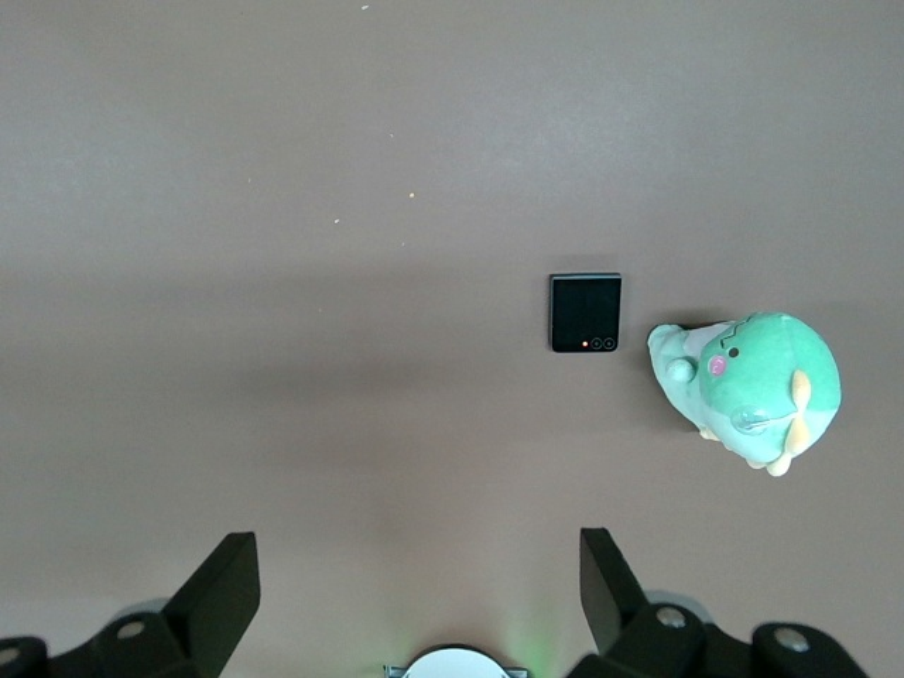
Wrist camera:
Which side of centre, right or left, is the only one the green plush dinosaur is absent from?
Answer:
Left.
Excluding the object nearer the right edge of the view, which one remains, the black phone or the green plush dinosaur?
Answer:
The black phone.
